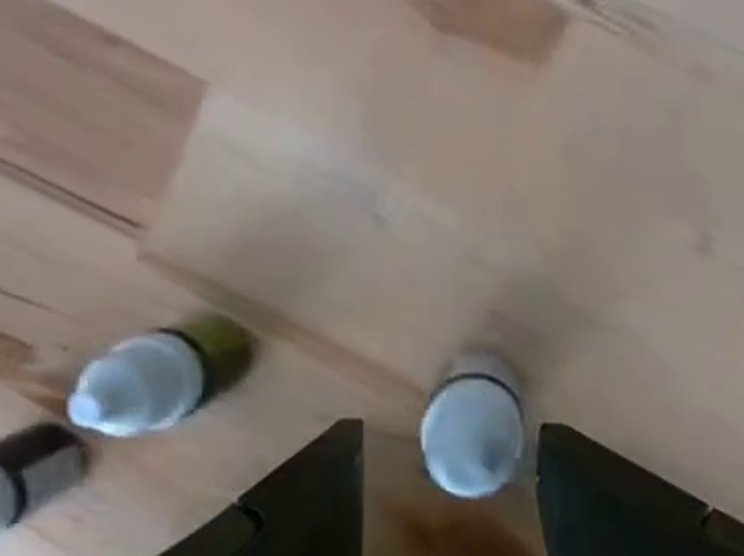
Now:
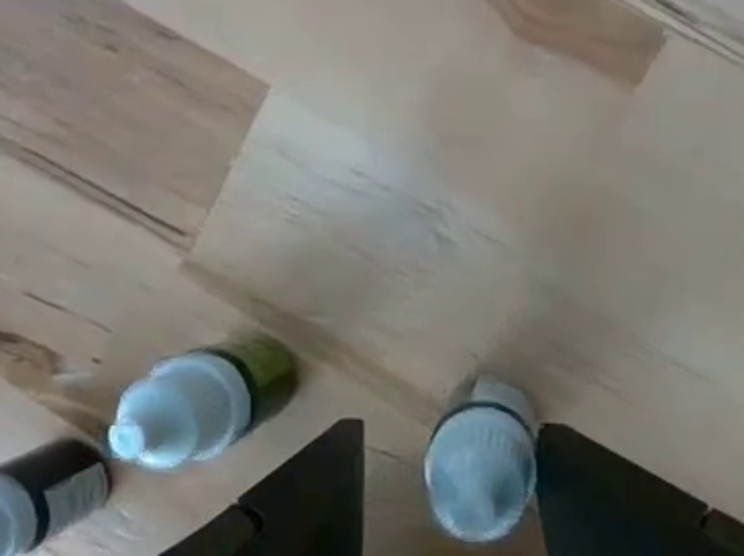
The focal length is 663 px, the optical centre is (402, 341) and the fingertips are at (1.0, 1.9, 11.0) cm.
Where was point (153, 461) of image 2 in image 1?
[112, 431]
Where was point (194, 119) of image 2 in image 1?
[141, 118]
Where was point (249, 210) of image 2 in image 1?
[199, 201]
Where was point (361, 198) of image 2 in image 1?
[302, 185]
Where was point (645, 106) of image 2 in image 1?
[557, 87]
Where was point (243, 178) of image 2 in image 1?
[190, 171]
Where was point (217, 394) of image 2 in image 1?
[169, 368]
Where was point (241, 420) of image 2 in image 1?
[194, 391]
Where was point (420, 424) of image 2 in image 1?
[365, 387]
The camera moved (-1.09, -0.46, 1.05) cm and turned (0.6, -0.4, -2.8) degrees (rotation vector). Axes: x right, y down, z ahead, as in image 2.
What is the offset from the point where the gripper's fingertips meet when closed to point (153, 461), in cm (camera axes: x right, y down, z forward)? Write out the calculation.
Same point in image 1: (112, 431)
Lens distortion: small
With the camera's turn undone = (112, 431) rotated by (-0.6, 0.4, 2.8) degrees = (113, 424)
Shift in x = 113 − 153 = -40 px
Pixels from centre = 113 − 402 = -289 px
Depth = (focal length × move right − pixels from centre × move ahead) ÷ shift = (663 × (-1.09) − (-289) × 1.05) ÷ (-40) = (-722.67 − (-303.45)) ÷ (-40) = -419.22 ÷ (-40) = 10.5 cm
Right of the camera = (x − centre x) × depth ÷ focal length = (153 − 402) × 10.5 ÷ 663 = -3.9 cm
Down from the camera = (y − centre y) × depth ÷ focal length = (461 − 341) × 10.5 ÷ 663 = 1.9 cm
Offset = (right, down, depth) − fingertips = (-3.9, 1.9, 10.5) − (1.0, 1.9, 11.0) = (-4.9, 0.0, -0.5) cm
Would closing now pinch that exact spot? maybe
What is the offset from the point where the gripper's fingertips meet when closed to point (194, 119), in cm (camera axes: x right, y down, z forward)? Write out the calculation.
Same point in image 1: (141, 118)
Lens distortion: small
With the camera's turn undone = (141, 118) rotated by (-0.6, 0.4, 2.8) degrees = (158, 114)
Shift in x = 158 − 194 = -36 px
Pixels from centre = 158 − 402 = -244 px
Depth = (focal length × move right − pixels from centre × move ahead) ÷ shift = (663 × (-1.09) − (-244) × 1.05) ÷ (-36) = (-722.67 − (-256.2)) ÷ (-36) = -466.47 ÷ (-36) = 13.0 cm
Right of the camera = (x − centre x) × depth ÷ focal length = (194 − 402) × 13.0 ÷ 663 = -4.1 cm
Down from the camera = (y − centre y) × depth ÷ focal length = (119 − 341) × 13.0 ÷ 663 = -4.4 cm
Offset = (right, down, depth) − fingertips = (-4.1, -4.4, 13.0) − (1.0, 1.9, 11.0) = (-5.1, -6.3, 2.0) cm
Would closing now pinch that exact spot? no
